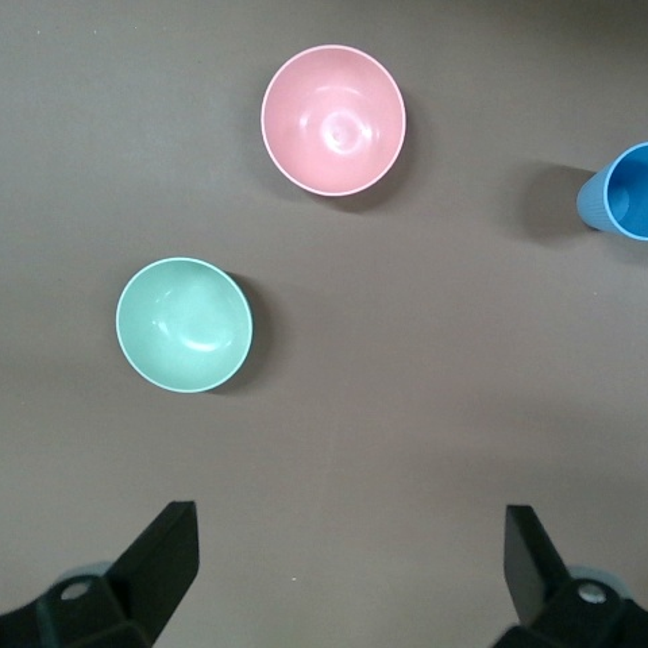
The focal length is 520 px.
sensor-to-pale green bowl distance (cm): 55.8
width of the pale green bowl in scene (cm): 13.2
